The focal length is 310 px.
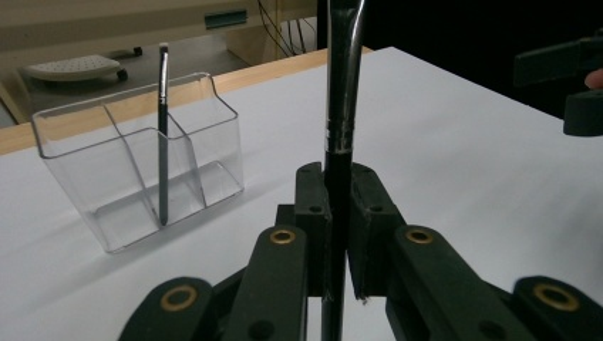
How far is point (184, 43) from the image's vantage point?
7.114 ft

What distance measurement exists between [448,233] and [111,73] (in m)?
1.872

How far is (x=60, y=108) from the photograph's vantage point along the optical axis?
0.708ft

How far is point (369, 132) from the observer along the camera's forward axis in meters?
0.393

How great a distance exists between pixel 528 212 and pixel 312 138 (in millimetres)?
238

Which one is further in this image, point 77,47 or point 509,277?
point 77,47

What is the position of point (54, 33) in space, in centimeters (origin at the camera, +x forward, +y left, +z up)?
(110.6, 89.3, 49.5)

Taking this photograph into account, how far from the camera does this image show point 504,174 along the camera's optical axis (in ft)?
1.136

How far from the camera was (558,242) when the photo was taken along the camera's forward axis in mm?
277

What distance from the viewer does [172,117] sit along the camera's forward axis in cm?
26.8

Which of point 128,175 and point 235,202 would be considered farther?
point 235,202

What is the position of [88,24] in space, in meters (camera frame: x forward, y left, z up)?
(1.152, 0.803, 0.548)

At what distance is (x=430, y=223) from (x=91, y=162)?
0.275 metres

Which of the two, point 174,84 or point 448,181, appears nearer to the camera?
point 174,84

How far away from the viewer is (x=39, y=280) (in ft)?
0.743

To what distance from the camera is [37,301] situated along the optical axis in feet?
0.705

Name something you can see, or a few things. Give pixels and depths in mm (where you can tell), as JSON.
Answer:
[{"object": "dark makeup brush", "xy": [339, 107], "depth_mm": 70}, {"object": "thin brush", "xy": [162, 142], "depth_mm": 216}, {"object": "clear plastic organizer", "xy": [206, 135]}]

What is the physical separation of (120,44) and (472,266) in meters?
1.463
